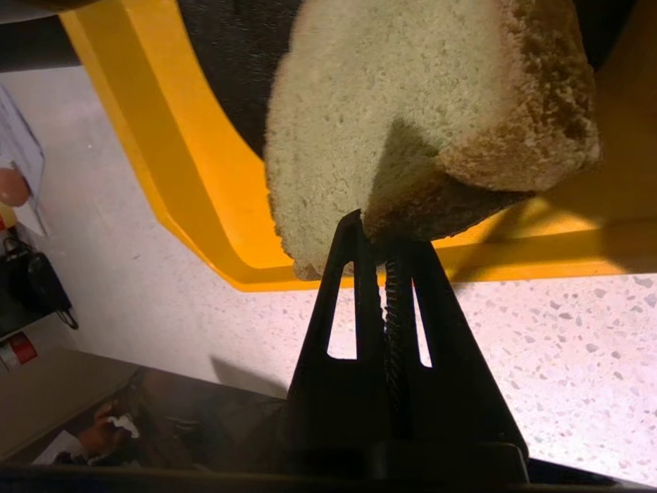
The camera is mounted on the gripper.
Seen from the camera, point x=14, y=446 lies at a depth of 186.5 cm.
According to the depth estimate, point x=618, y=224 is 14.2 cm from the camera.
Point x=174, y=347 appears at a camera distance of 51.3 cm.
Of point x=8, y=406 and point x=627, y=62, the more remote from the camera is point x=8, y=406.
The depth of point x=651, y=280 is 14.1 cm.
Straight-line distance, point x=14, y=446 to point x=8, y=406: 16.8 cm.
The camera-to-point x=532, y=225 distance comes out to 16.2 cm.
